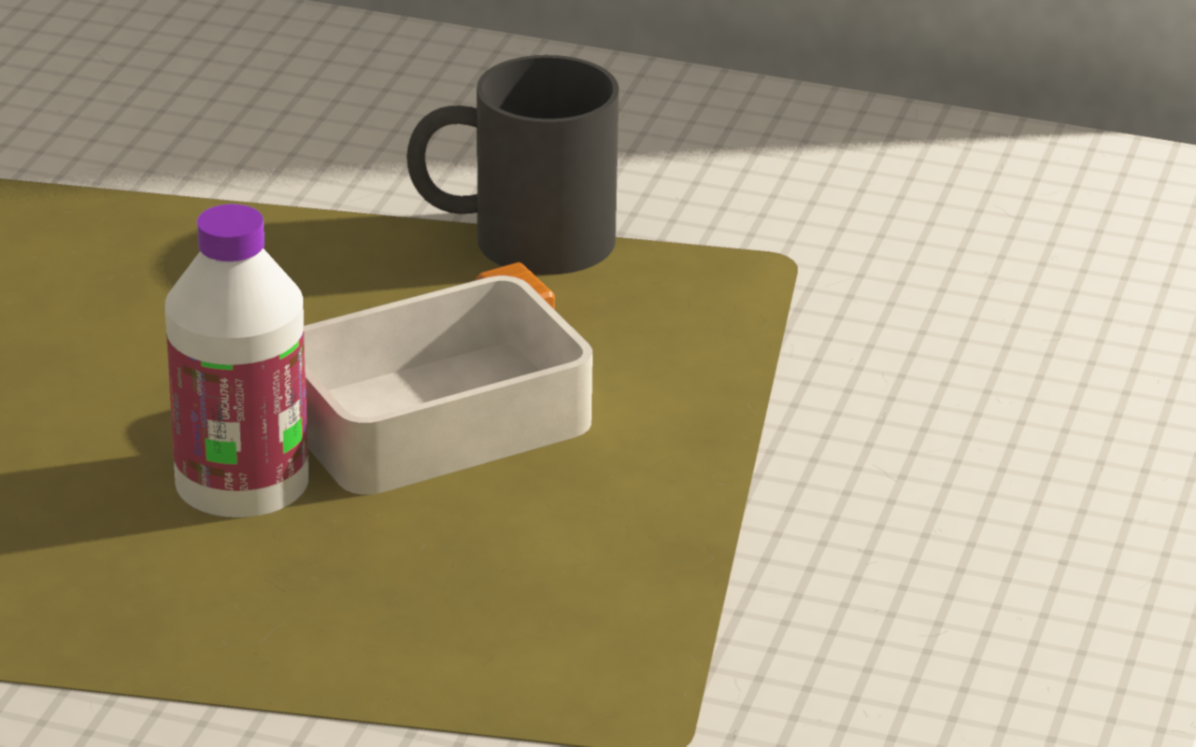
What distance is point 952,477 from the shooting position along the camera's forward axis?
1728 mm

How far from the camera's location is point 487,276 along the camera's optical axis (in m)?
1.844

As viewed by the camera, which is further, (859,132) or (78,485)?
(859,132)

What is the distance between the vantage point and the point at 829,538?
5.525ft

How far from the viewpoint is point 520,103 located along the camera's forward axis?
6.237ft

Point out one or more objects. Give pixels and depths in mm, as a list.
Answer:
- mug (535, 162): 1844 mm

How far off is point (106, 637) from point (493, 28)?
694mm

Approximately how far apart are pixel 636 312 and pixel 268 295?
0.880 feet

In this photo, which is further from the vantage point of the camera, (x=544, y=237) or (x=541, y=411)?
(x=544, y=237)

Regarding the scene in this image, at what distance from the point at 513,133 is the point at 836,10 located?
1.140ft

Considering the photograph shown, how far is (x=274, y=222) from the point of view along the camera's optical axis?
6.303 feet

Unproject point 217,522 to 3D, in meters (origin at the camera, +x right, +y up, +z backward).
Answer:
(-0.178, -0.070, -1.685)

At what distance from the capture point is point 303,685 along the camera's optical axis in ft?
5.187

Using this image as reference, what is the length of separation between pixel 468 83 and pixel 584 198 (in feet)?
0.732

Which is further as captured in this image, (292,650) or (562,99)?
(562,99)

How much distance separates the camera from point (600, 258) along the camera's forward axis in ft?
6.200

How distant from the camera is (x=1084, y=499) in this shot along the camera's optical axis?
67.51 inches

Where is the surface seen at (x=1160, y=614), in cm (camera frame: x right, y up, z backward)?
(25.6, -11.0, -163.7)
